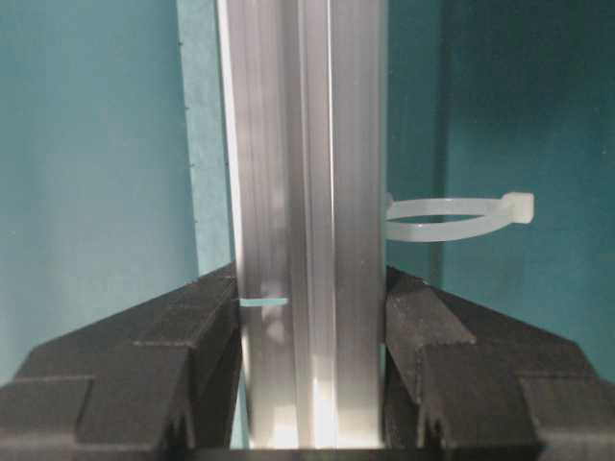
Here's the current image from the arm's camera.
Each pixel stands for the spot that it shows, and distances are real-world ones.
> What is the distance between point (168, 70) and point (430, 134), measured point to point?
Approx. 9.2 cm
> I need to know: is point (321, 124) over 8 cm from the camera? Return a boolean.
True
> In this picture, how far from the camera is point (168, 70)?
Approx. 20.8 cm
